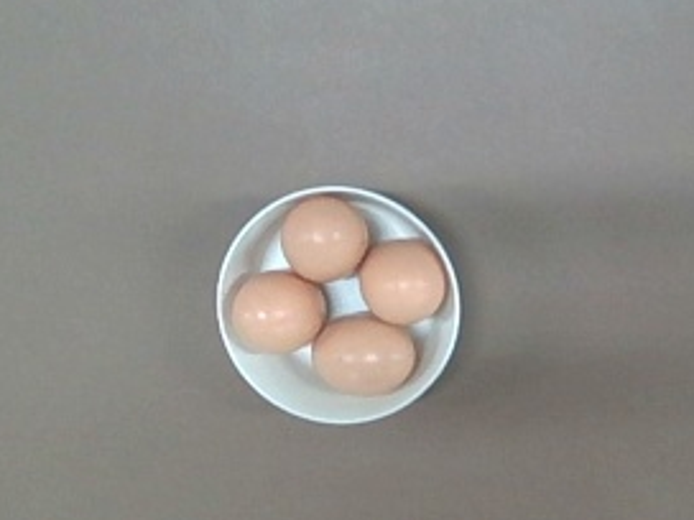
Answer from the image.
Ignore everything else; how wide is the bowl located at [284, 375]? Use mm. 121 mm
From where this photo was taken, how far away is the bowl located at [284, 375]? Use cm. 50.3 cm
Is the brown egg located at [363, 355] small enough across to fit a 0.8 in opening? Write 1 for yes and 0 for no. 0
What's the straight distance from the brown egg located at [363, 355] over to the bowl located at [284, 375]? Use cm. 4.8 cm
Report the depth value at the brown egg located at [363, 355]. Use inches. 19.0 in
